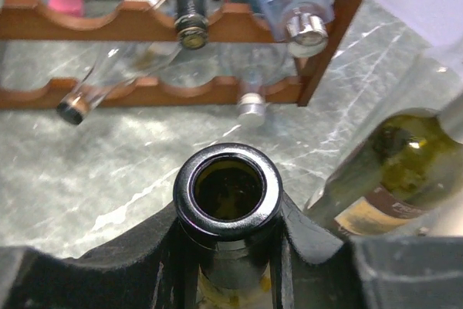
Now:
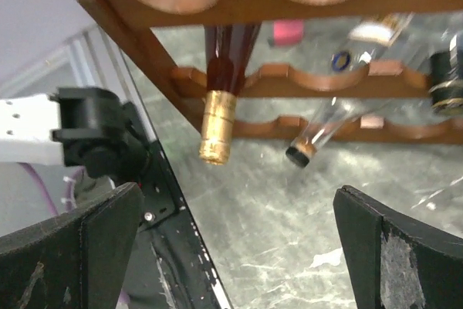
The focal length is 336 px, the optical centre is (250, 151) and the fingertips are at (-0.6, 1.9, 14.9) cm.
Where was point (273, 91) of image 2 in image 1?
[25, 29]
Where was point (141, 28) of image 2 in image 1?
out of view
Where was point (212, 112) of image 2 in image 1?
out of view
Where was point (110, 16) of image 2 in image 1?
out of view
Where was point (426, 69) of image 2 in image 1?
[173, 11]
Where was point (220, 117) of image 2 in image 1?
out of view
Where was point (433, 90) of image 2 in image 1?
[177, 23]
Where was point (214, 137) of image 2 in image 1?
out of view
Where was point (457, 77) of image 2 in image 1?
[194, 12]
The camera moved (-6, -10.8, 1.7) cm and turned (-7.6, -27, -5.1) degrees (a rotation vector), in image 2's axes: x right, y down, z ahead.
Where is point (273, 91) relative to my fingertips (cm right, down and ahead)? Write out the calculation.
Same point in image 1: (25, 29)
Lens distortion: small
Corrected for the turn = (25, 29) rotated by (7.6, 27, 5.1) degrees = (215, -11)
Shift in y = -11 - 91 = -102 px
Pixels from centre = -11 - 151 = -162 px
Depth = (focal length * move down - pixels from centre * move ahead) / shift = (336 * (-10.8) - (-162) * 1.7) / (-102) = (-3628.8 - (-275.4)) / (-102) = -3353.4 / (-102) = 32.9 cm
Right of the camera = (x - centre x) * depth / focal length = (273 - 250) * 32.9 / 336 = 2.3 cm
Down from the camera = (y - centre y) * depth / focal length = (91 - 151) * 32.9 / 336 = -5.9 cm
Offset = (right, down, depth) - fingertips = (2.3, -5.9, 32.9) - (-0.6, 1.9, 14.9) = (2.9, -7.8, 18.0) cm
Would closing now pinch that exact spot? no
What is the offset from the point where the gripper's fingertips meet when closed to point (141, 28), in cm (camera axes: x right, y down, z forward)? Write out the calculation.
Same point in image 1: out of view, so can't triangulate
Depth by eye: about 26.0 cm
Right of the camera = (x - centre x) * depth / focal length = (141 - 250) * 26.0 / 336 = -8.4 cm
Down from the camera = (y - centre y) * depth / focal length = (28 - 151) * 26.0 / 336 = -9.5 cm
Offset = (right, down, depth) - fingertips = (-8.4, -9.5, 26.0) - (-0.6, 1.9, 14.9) = (-7.8, -11.4, 11.1) cm
Would closing now pinch that exact spot? no
